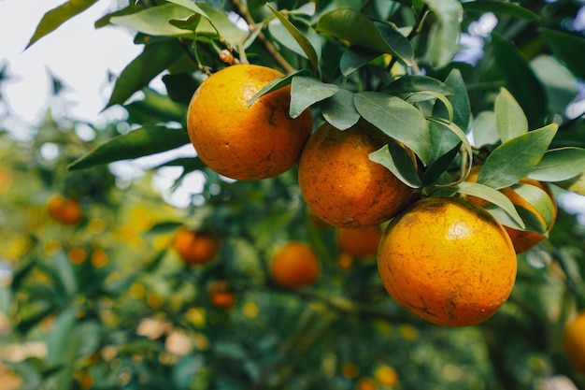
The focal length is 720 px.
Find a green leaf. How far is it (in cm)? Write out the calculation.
Position in the image: (133, 146)
Opposite edges: (69, 166), (186, 132)
Apparent size = √((186 - 69)² + (166 - 132)²) = 122 px
Real size ≈ 6.2 cm
Distance = focal length × real size / apparent size = 720 × 6.2 / 122 = 36.6 cm
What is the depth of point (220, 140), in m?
0.321
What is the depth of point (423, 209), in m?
0.317
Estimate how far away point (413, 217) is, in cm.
31.6
